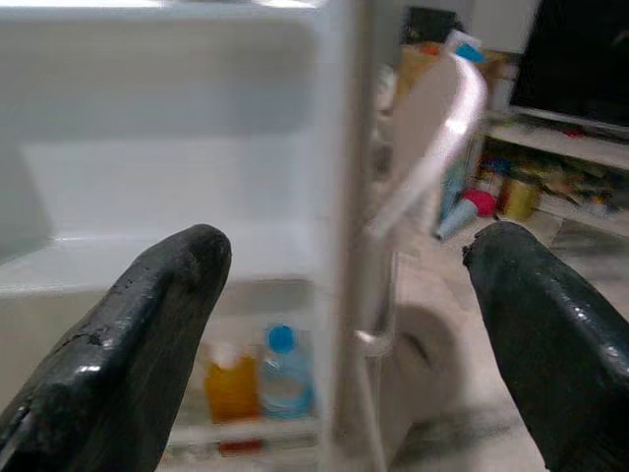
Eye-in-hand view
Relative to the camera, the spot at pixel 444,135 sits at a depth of 42 cm.
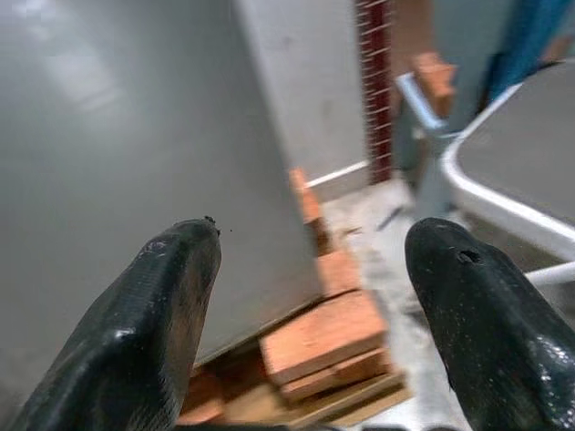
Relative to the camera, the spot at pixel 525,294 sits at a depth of 6 cm.
